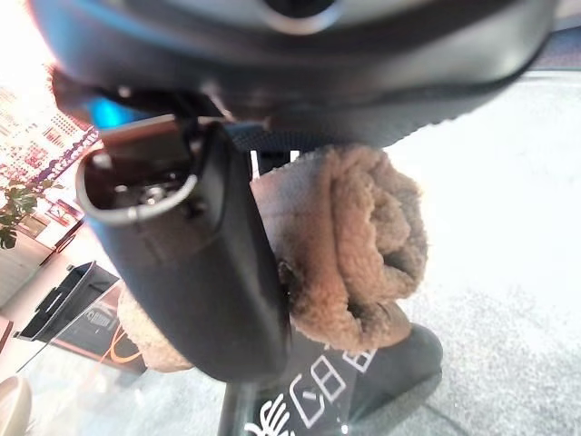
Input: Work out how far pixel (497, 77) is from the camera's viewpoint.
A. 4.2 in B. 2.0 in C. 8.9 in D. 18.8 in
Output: B.
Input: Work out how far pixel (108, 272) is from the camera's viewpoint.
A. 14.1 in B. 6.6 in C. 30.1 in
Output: C.
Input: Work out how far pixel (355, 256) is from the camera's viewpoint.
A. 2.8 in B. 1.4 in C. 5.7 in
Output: A.
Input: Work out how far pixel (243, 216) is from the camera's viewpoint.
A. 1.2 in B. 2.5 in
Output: B.
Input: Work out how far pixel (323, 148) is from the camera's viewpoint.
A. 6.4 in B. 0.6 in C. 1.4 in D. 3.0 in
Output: D.
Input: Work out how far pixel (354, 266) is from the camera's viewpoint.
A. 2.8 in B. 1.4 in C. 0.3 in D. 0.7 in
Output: A.
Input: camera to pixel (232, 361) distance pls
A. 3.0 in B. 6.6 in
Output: A.
